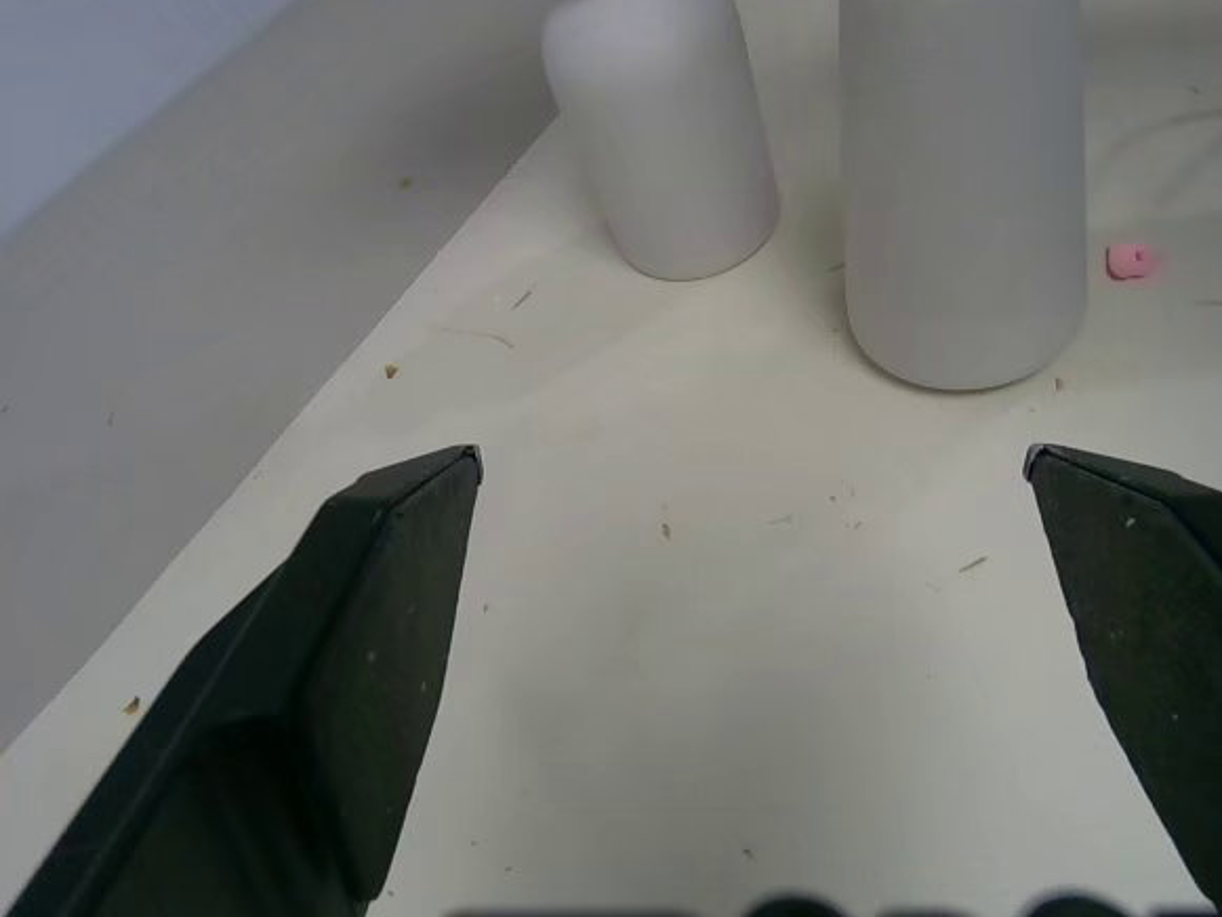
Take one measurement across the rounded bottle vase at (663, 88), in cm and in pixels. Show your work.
Physical size: about 7.2 cm
Edge pixels: (559, 117), (750, 65)
Size in the image = sqrt((750 - 559)^2 + (117 - 65)^2) = 198 px
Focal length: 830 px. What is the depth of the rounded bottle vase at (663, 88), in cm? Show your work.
Distance = focal length * physical size / size in the image = 830 * 7.2 / 198 = 30.2 cm
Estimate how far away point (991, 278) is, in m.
0.238
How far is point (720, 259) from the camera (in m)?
0.341
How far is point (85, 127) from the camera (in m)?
0.555
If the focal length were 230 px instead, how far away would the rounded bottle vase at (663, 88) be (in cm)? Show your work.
Distance = focal length * physical size / size in the image = 230 * 7.2 / 198 = 8.4 cm
